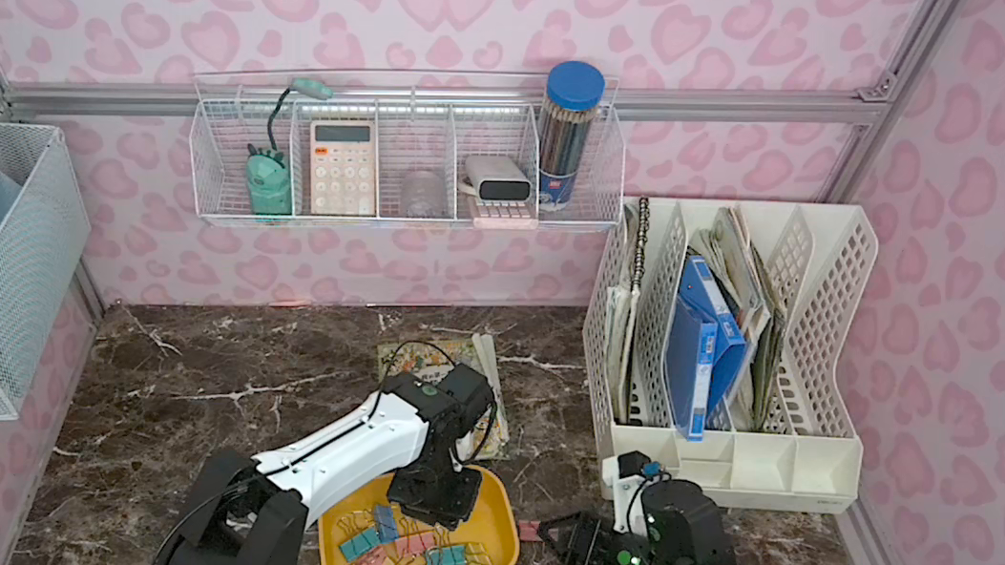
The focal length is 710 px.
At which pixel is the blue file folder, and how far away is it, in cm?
(704, 352), 88.3 cm
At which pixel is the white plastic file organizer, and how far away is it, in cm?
(717, 355), 88.5 cm
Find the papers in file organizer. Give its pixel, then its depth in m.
(725, 250), 0.968 m
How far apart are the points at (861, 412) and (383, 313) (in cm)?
75.3
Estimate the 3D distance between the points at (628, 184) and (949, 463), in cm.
56.1
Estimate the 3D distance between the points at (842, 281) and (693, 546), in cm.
57.5
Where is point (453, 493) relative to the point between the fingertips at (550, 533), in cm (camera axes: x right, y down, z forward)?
-11.7, -5.1, -2.3
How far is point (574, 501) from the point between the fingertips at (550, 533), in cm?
15.6
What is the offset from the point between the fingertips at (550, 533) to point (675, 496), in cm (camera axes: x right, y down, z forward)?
8.0, -7.6, -17.8
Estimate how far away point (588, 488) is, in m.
1.003
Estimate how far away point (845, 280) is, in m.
0.997
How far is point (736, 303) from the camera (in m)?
0.910
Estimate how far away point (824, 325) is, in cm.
104.8
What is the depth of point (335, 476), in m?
0.584
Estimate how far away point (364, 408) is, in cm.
66.1
